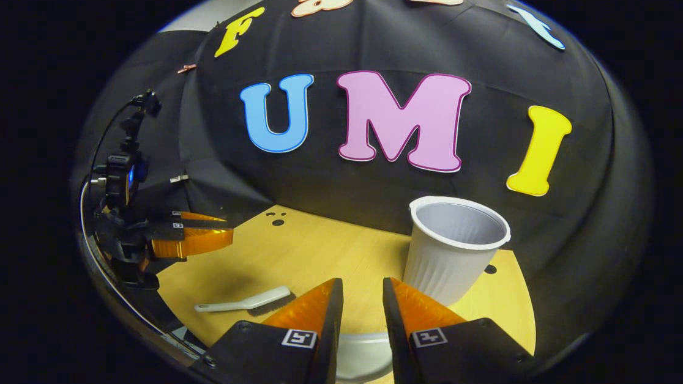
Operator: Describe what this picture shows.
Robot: A gripper with orange fingers reaches over a yellow wooden table holding a brush and a light grey bin, with another gripper at the left and colourful letters on a black cloth behind.
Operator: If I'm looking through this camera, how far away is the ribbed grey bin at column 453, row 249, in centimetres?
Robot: 27.2
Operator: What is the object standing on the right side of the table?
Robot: A light grey bin
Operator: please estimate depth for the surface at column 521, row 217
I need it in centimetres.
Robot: 43.8
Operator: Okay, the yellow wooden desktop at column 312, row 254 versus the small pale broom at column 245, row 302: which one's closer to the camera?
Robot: small pale broom
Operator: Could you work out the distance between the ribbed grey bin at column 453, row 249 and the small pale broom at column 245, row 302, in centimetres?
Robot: 43.4
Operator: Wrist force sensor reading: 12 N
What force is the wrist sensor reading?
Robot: The wrist force sensor reads 12 N.
